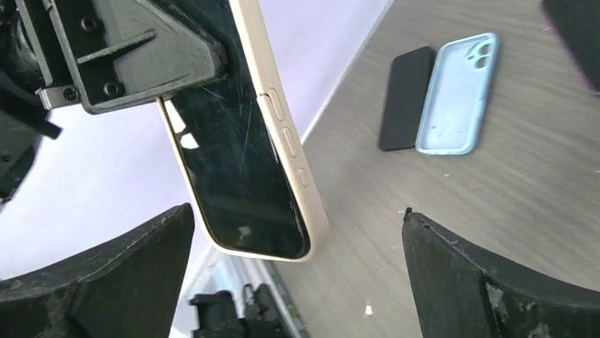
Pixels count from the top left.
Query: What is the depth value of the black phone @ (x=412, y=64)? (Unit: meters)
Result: 0.549m
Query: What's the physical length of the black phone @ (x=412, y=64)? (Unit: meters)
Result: 0.151m
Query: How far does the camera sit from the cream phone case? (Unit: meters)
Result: 0.130m
